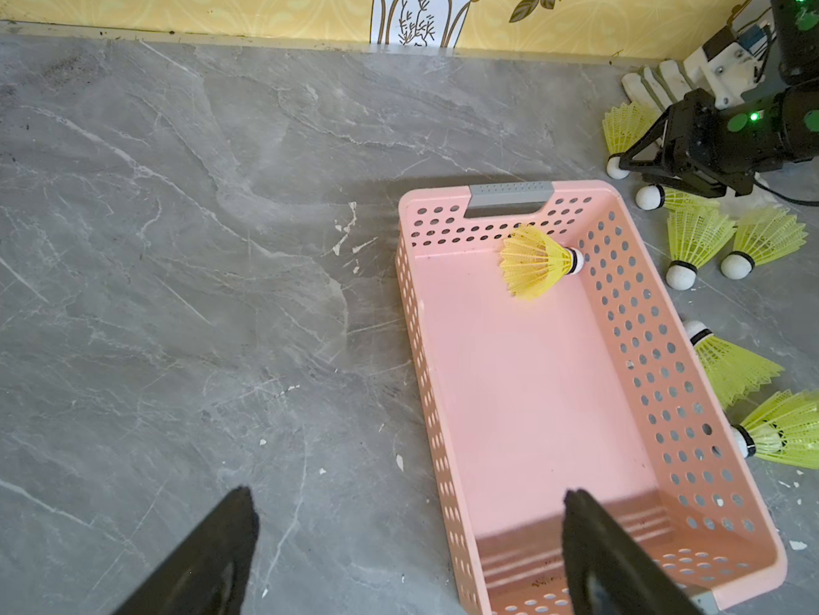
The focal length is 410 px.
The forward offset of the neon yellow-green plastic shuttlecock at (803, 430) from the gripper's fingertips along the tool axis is 8 inches.
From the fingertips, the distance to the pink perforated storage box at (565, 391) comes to 13 inches.
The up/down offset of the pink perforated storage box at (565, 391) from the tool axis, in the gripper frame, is 7 inches down.
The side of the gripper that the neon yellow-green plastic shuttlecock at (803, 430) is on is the right.
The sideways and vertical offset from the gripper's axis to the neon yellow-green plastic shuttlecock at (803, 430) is 13 inches to the right and 7 inches down.
